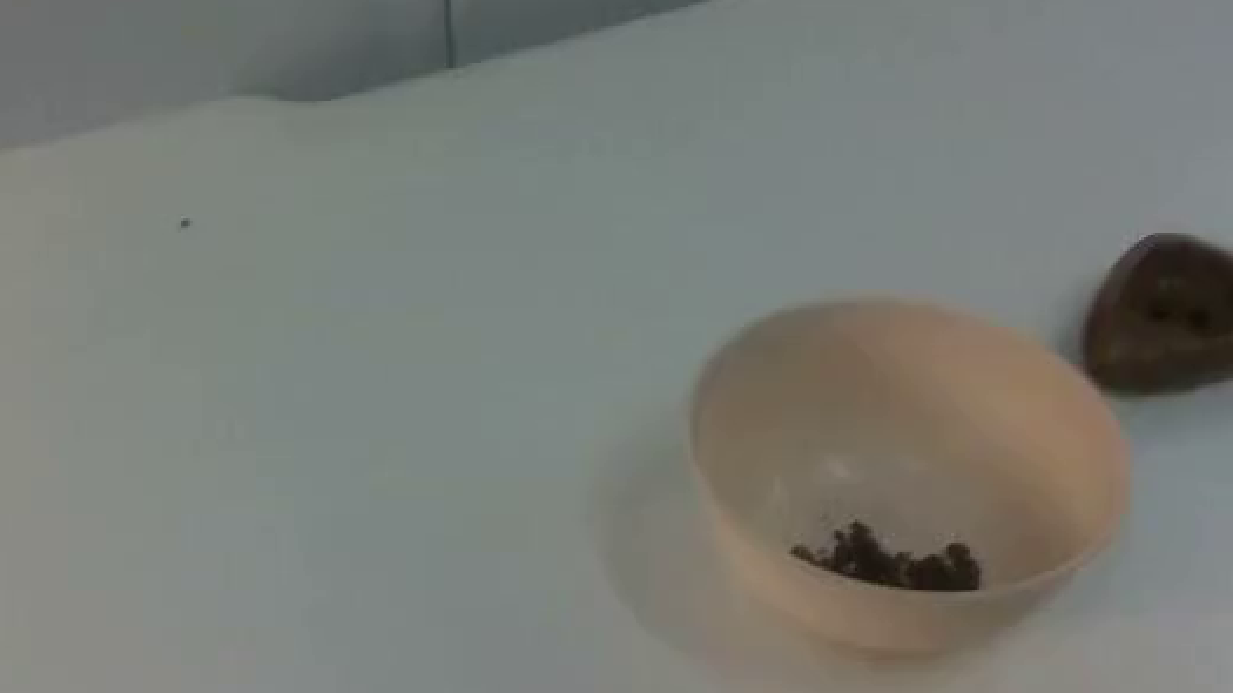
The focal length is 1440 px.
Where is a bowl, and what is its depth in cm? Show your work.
Position in the image: (905, 414)
Opposite edges: (715, 525), (1110, 411)
Size in the image = √((1110 − 715)² + (525 − 411)²) = 411 px
Real size ≈ 14.4 cm
Distance from the camera = focal length × real size ÷ size in the image = 1440 × 14.4 ÷ 411 = 50.5 cm
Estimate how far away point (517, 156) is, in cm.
73.9
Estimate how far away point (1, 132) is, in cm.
73.5
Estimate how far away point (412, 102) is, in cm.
77.7
